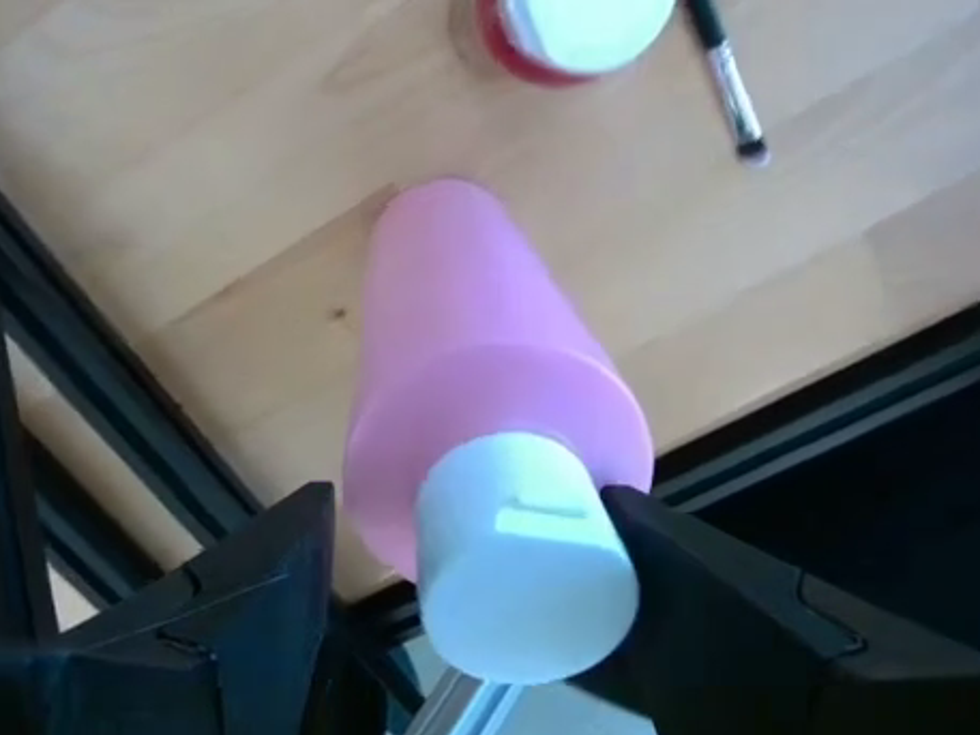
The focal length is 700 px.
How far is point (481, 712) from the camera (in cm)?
24.1
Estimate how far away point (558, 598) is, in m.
0.081
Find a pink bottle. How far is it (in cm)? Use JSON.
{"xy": [496, 431], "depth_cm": 10.0}
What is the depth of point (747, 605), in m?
0.068
